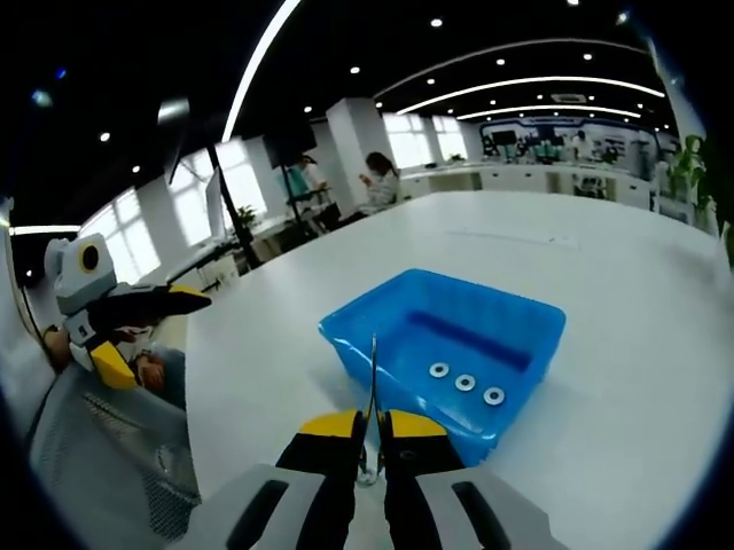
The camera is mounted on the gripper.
Euclidean distance the blue container seen at (522, 327) to the spot at (315, 395) (millimetres) = 185
measured depth of the blue container seen at (522, 327) (millimetres) = 161
camera range to the spot at (323, 128) (millimetres) = 3946
the spot at (469, 229) z-depth (millimetres) = 488
the spot at (314, 147) z-depth (millimetres) = 1542
further back: the spot at (393, 356) or the spot at (408, 151) = spot at (408, 151)
larger camera distance the spot at (360, 141) or the spot at (315, 395) = spot at (360, 141)
